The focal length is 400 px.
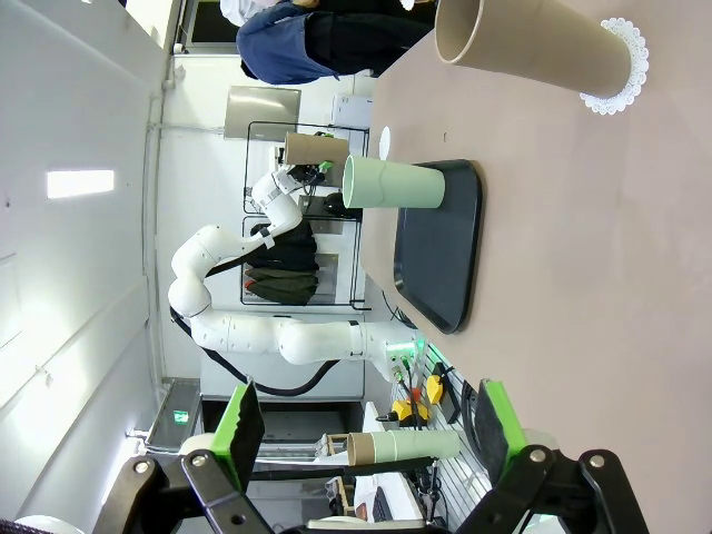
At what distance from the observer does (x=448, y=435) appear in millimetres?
862

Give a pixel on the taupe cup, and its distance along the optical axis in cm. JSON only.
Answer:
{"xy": [535, 45], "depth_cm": 23.4}

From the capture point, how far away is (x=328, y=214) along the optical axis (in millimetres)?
4428

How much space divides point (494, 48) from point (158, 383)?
458.5 centimetres

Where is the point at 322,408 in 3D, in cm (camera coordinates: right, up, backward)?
(-44.1, -161.5, -474.3)

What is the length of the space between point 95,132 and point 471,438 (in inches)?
114.75

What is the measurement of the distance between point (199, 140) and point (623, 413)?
4.096m

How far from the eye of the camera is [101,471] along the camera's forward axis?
96.16 inches

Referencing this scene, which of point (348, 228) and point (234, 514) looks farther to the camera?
point (348, 228)

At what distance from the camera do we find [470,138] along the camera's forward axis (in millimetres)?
557

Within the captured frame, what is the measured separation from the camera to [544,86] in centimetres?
37.8

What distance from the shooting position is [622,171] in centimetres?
28.3

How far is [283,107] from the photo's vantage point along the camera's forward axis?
147.89 inches

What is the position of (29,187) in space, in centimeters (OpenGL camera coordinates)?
(-178.3, 48.3, -163.0)

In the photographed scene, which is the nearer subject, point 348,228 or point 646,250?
point 646,250

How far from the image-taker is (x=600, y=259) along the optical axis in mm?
314

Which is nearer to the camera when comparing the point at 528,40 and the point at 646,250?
the point at 528,40

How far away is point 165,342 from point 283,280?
1.511 meters
